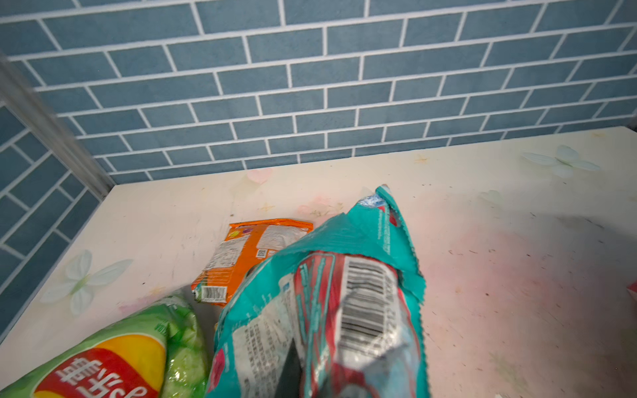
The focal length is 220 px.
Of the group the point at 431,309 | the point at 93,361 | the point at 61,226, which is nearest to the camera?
the point at 93,361

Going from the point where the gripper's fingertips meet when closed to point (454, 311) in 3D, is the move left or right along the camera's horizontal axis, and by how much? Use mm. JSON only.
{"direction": "right", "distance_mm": 171}

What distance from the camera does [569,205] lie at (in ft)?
1.149

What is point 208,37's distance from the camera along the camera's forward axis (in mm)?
335

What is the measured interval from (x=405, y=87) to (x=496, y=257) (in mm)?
301

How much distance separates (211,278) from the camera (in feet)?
0.841

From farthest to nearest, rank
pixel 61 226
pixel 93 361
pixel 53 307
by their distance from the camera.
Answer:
pixel 61 226, pixel 53 307, pixel 93 361

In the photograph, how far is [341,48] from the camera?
0.359 metres

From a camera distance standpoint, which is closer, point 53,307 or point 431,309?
point 431,309

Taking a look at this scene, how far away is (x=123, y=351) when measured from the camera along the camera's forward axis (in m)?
0.177

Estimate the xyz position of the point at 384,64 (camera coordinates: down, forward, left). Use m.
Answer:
(-0.243, 0.379, -0.126)

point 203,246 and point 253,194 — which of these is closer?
point 203,246

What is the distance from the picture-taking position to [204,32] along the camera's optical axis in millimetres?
330

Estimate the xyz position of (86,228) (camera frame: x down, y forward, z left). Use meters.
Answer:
(0.016, 0.401, 0.402)

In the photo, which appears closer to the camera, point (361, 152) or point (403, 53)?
point (403, 53)

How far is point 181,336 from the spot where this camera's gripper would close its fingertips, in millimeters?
169

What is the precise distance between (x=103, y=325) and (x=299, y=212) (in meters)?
0.297

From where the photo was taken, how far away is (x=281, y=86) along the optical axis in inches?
15.19

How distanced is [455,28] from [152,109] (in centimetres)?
52.3

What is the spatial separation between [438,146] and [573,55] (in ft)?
0.772

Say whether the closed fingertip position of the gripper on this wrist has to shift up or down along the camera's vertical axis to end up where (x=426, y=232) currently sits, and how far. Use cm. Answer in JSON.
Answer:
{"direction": "up", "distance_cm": 3.0}

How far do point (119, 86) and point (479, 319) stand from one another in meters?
0.610

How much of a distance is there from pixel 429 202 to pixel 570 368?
22.9 cm

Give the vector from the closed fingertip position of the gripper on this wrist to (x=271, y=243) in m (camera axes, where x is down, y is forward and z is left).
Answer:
(-0.020, 0.192, 0.049)

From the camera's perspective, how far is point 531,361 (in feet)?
0.754

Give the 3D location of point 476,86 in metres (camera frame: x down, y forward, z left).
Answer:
(-0.227, 0.414, -0.309)

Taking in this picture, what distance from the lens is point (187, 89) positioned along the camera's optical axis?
380mm
